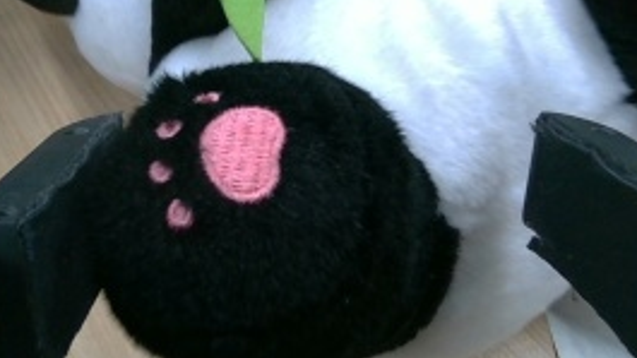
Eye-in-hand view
If the image were rotated 180 degrees, which side of the plush at pixel (347, 54) would the pink-soled paw at pixel (246, 133) be on, left or right? right
If the pink-soled paw at pixel (246, 133) is handed over to where the plush at pixel (347, 54) sits, which way does it travel in the image, left or right? right
